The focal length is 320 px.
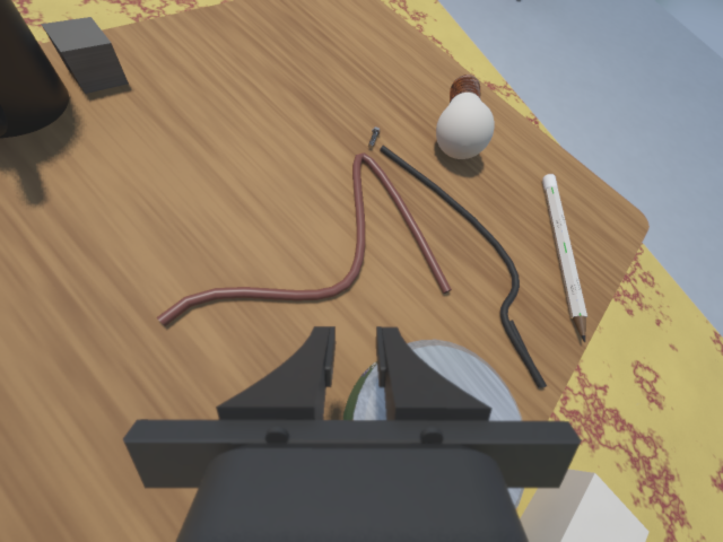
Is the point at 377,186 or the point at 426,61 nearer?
the point at 377,186

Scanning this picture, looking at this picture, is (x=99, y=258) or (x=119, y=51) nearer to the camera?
(x=99, y=258)

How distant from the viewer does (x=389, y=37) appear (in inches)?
12.94

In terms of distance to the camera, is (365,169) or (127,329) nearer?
(127,329)

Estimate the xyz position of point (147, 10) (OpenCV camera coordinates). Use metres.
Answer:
(-0.175, -0.213, 0.264)

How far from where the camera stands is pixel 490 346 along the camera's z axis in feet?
0.673

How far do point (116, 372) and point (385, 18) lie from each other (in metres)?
0.396

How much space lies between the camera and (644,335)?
240mm

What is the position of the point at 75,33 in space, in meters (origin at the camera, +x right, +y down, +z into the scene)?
(-0.177, -0.147, 0.199)

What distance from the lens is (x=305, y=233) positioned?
209mm

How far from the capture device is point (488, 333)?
0.209 m

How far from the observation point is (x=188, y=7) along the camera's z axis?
277 mm

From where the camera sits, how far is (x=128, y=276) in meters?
0.172

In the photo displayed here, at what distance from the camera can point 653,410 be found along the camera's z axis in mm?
214

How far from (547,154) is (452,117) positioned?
128 millimetres

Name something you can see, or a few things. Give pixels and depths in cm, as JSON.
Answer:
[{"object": "pencil", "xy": [565, 255], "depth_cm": 24.4}, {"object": "bulb", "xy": [464, 121], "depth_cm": 23.6}, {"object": "cube", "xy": [86, 53], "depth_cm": 19.9}, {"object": "bolt", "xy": [374, 136], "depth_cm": 25.5}]

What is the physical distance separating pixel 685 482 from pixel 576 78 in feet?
8.666

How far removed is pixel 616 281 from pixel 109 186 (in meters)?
0.363
